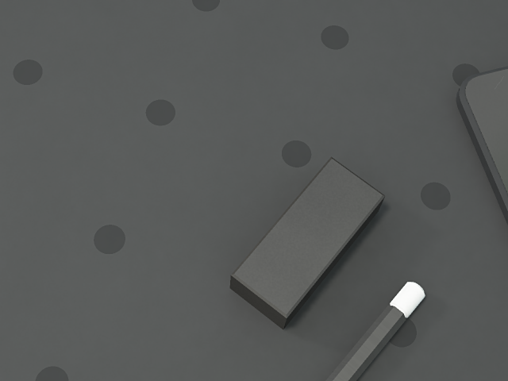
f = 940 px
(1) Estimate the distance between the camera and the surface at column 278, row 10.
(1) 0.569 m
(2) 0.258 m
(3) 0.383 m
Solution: 3
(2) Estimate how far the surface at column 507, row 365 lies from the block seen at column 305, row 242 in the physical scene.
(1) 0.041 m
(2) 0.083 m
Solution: 2
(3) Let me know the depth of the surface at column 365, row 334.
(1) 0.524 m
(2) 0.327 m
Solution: 2
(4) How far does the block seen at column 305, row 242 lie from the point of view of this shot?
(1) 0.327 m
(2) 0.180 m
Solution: 1
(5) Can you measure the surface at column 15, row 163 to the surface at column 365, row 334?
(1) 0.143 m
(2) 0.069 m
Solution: 1
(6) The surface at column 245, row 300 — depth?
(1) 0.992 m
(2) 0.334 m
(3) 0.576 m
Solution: 2
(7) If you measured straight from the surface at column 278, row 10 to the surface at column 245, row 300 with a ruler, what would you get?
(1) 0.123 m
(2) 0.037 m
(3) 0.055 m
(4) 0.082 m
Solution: 1
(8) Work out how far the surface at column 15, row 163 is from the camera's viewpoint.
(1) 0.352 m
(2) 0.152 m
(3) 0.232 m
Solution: 1
